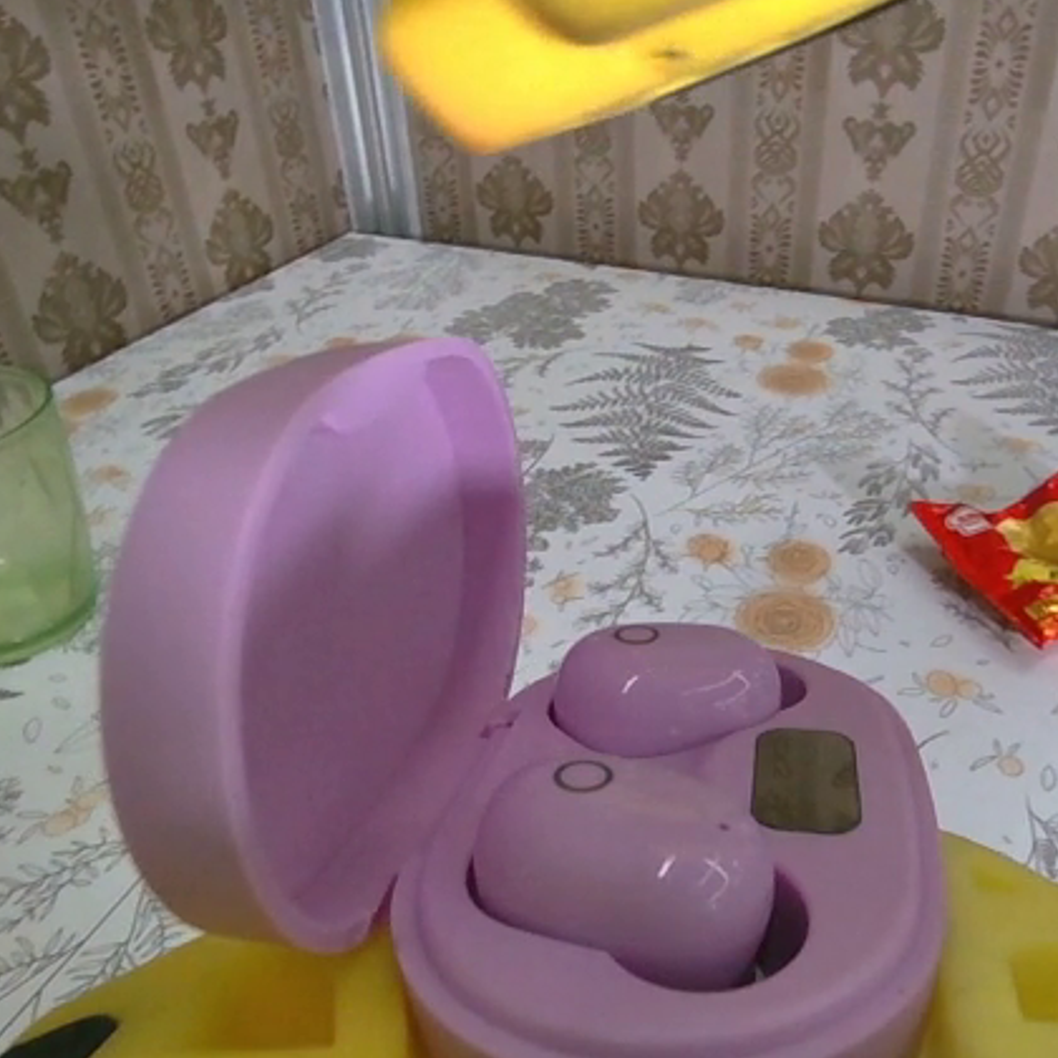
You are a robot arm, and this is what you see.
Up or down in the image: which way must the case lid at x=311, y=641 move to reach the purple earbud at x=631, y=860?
Down.
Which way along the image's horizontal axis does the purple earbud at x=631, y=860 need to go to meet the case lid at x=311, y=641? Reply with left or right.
Left.
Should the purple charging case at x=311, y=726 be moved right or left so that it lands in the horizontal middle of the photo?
Right.
